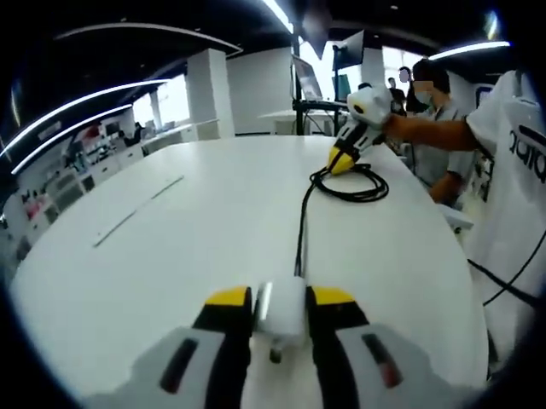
Input: Depth to the surface at (222, 128), please. No need to be exact. Answer in a sentence.
Output: The camera is separated from the surface at (222, 128) by 13 feet.
Input: Please tell me the depth of the surface at (223, 82) as seen from the camera. No need to be exact. Answer in a sentence.
Output: The depth of the surface at (223, 82) is 12 feet.
Input: How far away from the viewer does the surface at (167, 89) sit? No need to be exact. Answer in a sentence.
Output: From the lens, the surface at (167, 89) is about 14 feet away.
Input: how far the surface at (406, 244) from the surface at (165, 137)
No need to be exact. Answer in a sentence.
Output: The distance of the surface at (406, 244) from the surface at (165, 137) is about 11 feet.
Input: Which is closer to where the photo was taken from, the surface at (406, 244) or the surface at (165, 137)? Answer in a sentence.
Output: When the surface at (406, 244) and the surface at (165, 137) are compared by distance to the camera, the closer is the surface at (406, 244).
